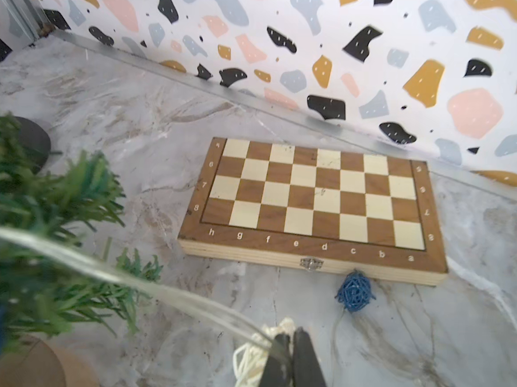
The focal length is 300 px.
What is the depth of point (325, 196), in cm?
29.6
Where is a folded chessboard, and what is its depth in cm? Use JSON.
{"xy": [314, 206], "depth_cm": 28.9}
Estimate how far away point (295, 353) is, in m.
0.082
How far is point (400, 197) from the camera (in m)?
0.299
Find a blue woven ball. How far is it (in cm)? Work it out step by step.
Position in the image: (353, 290)
Edges: (341, 304), (369, 279)
Apparent size = √((369 − 341)² + (304 − 279)²) = 38 px
Physical size ≈ 3.3 cm
Distance = focal length × physical size / apparent size = 300 × 3.3 / 38 = 26.1 cm
